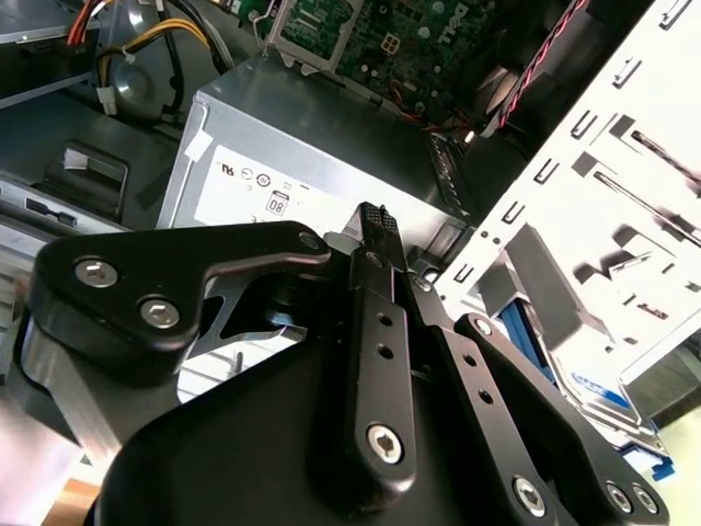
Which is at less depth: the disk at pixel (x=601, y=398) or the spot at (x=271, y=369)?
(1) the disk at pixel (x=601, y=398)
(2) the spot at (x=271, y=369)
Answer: 2
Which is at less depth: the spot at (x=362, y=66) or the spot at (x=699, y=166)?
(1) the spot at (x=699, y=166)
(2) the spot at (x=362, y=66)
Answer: 2
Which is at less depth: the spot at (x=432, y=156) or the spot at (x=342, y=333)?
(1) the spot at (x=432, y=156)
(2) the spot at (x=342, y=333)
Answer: 2
